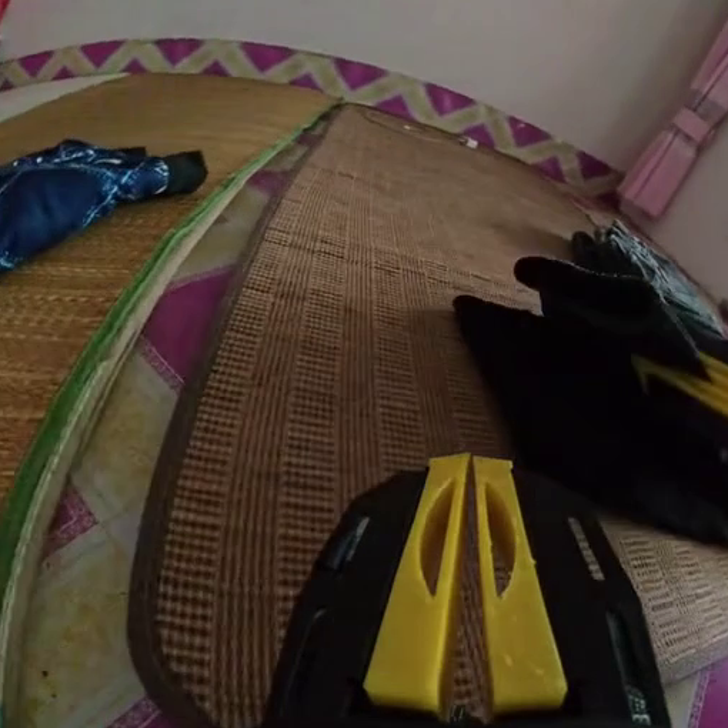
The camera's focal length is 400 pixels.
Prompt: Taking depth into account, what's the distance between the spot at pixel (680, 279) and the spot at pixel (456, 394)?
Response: Straight line: 1005 mm.

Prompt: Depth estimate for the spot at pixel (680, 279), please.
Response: About 933 mm from the camera.

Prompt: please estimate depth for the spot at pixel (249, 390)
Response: Looks like 344 mm.

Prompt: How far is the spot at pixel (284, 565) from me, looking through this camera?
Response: Somewhere near 238 mm.

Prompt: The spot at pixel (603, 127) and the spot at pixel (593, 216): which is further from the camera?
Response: That's the spot at pixel (603, 127).

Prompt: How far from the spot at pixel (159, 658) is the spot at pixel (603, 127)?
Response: Roughly 2904 mm in a straight line.

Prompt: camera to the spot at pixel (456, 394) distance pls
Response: Roughly 405 mm.

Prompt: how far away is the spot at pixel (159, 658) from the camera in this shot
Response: About 174 mm from the camera.

